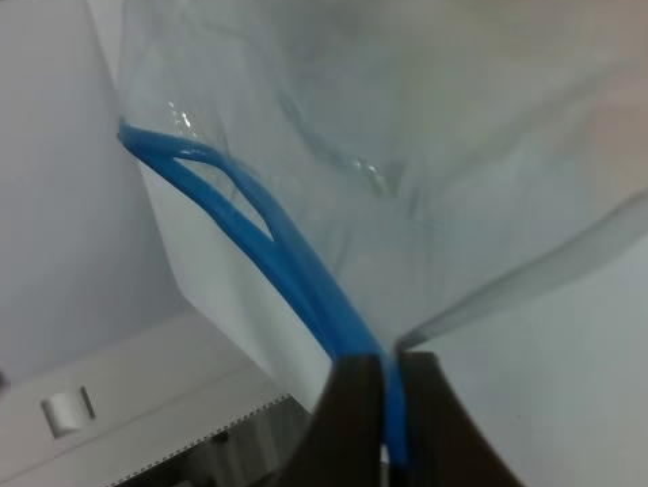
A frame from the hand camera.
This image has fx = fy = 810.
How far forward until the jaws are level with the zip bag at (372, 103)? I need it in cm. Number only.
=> 20.7
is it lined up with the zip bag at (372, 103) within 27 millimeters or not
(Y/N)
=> Y.
